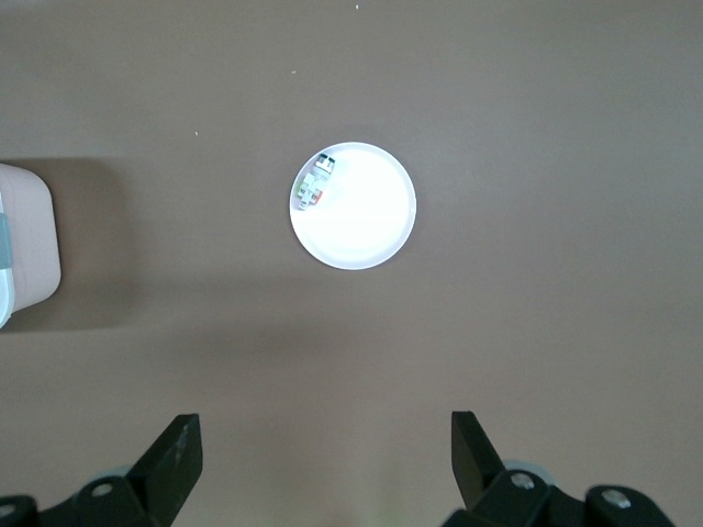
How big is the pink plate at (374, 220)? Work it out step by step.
True span: about 18.6 cm
Edges: (352, 142), (352, 269)
Span in the image = 269 - 142 = 127 px
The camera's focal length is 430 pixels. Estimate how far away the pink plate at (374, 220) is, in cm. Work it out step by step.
Distance from the camera = focal length * true span / span in the image = 430 * 18.6 / 127 = 63.0 cm
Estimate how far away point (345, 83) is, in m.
0.616
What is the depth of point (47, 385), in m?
0.661
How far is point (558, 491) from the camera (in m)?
0.107
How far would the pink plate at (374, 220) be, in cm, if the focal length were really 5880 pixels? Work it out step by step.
Distance from the camera = focal length * true span / span in the image = 5880 * 18.6 / 127 = 861.2 cm
